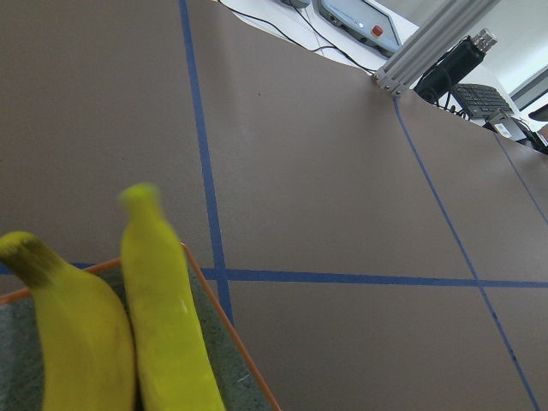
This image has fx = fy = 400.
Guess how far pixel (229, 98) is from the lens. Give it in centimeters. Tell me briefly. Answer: Pixel (229, 98) sits 46.6 cm from the camera.
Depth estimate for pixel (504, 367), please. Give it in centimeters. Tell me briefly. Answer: Pixel (504, 367) sits 48.5 cm from the camera.
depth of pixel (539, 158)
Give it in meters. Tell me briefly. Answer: Pixel (539, 158) is at a depth of 1.058 m.
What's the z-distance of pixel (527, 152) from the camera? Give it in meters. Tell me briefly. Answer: The distance from the camera to pixel (527, 152) is 1.022 m.
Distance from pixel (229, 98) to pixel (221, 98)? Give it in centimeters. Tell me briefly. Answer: The distance of pixel (221, 98) from pixel (229, 98) is about 1.2 cm.
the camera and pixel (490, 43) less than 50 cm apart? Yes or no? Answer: No.
